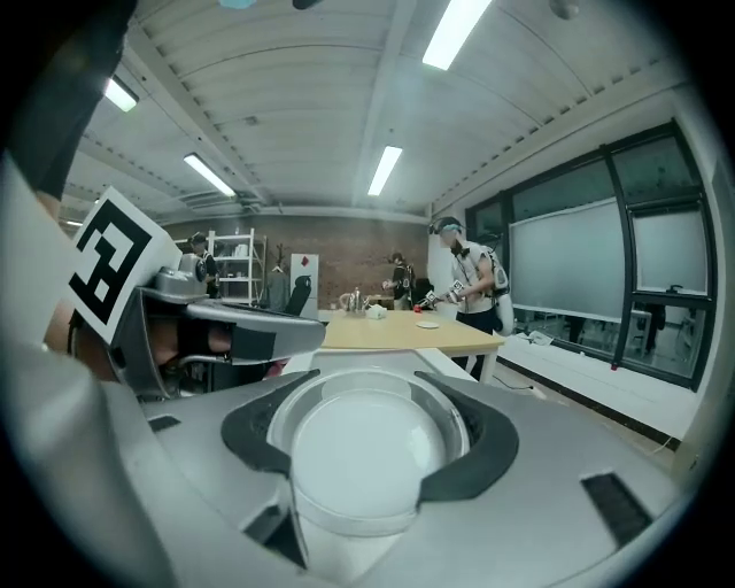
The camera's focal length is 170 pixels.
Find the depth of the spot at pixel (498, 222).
I'd say 230 cm.
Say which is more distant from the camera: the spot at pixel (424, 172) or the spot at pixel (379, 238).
The spot at pixel (379, 238) lies farther out.
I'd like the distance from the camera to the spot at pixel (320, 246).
Roughly 365 cm from the viewpoint.
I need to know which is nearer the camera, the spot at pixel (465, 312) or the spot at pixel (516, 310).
Pretty sure it's the spot at pixel (465, 312).
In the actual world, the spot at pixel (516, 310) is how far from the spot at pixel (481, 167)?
Just about 220 cm.
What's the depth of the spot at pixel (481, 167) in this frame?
The spot at pixel (481, 167) sits about 202 cm away.
